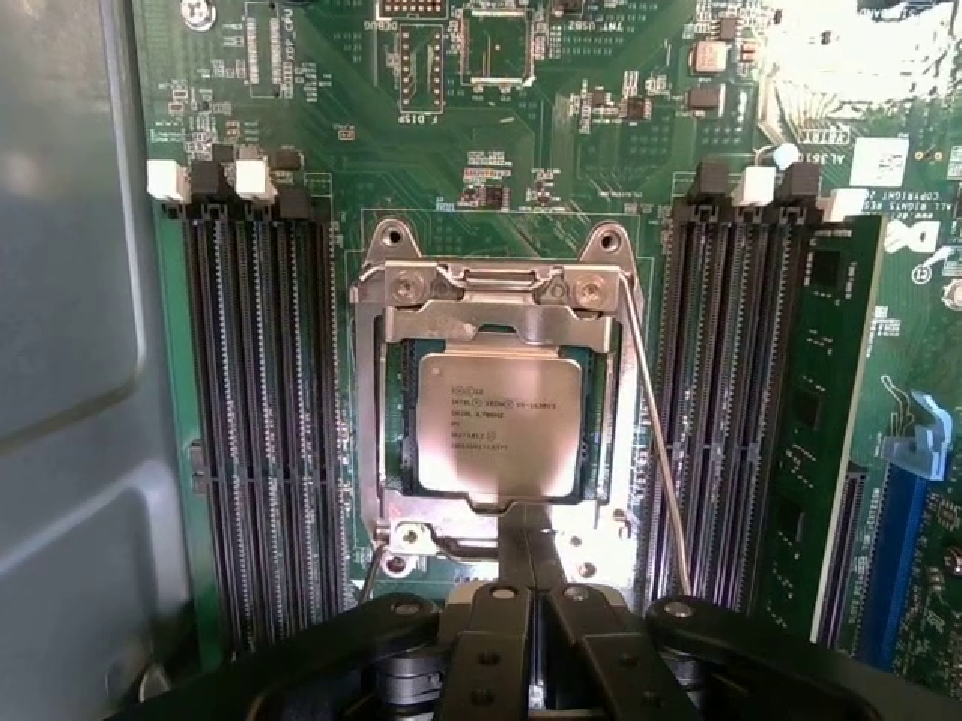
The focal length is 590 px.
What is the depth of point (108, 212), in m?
0.140
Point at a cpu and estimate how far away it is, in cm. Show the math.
Position in the image: (496, 425)
Opposite edges: (417, 424), (579, 434)
Size in the image = sqrt((579 - 417)^2 + (434 - 424)^2) = 162 px
Actual size: about 4.4 cm
Distance = focal length * actual size / size in the image = 590 * 4.4 / 162 = 16.0 cm
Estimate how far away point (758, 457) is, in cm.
16.1
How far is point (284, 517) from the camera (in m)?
0.171
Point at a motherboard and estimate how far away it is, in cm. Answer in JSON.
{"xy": [603, 137], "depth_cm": 14.7}
